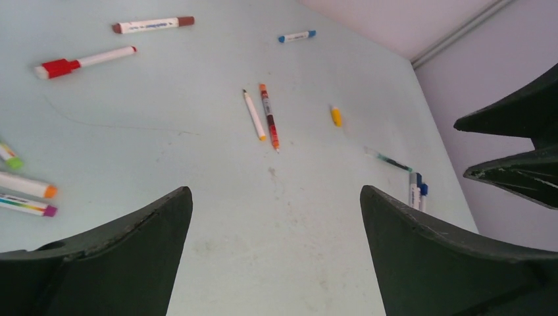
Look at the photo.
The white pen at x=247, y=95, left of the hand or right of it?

Left.

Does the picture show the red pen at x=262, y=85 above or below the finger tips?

Above.

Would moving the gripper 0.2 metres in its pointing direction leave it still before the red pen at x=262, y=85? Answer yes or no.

Yes.

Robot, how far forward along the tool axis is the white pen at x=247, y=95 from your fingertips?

0.275 metres.

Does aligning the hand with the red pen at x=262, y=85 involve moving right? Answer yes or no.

No.

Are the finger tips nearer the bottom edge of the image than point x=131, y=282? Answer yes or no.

No.

